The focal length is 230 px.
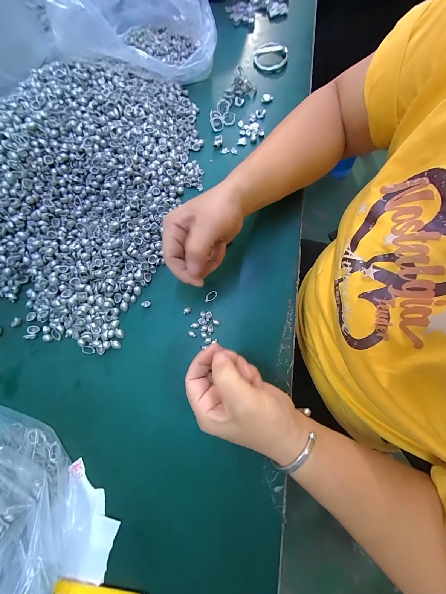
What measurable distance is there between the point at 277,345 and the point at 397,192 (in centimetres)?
19.1

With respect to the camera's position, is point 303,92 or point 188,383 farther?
point 303,92

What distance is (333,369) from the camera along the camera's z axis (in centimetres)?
27.4

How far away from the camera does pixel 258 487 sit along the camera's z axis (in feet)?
0.76

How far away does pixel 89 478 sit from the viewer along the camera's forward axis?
0.24 meters

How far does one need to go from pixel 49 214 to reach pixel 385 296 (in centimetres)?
40.6

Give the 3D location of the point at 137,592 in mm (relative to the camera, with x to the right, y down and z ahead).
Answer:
(-79, 275, 210)

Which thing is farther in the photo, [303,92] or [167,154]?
[303,92]

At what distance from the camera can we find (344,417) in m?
0.33

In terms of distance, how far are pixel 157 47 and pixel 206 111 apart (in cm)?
13.7

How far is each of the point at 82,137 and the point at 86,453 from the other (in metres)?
0.41

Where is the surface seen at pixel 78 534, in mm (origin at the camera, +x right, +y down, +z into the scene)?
(-140, 232, 220)

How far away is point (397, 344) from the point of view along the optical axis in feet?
0.56

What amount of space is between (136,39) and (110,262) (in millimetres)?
394

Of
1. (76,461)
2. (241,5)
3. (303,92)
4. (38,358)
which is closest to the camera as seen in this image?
(76,461)

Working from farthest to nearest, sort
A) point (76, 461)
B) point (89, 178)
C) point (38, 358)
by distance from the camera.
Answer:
point (89, 178) → point (38, 358) → point (76, 461)

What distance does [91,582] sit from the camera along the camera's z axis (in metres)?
0.21

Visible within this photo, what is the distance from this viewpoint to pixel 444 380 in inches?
5.53

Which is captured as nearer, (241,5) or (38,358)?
(38,358)

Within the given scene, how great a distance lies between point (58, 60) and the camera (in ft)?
1.09

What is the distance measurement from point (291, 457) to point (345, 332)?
11.8cm

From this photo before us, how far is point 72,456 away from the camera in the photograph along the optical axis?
246 millimetres

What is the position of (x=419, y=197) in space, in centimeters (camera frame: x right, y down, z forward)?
(16.3, -8.3, 18.8)
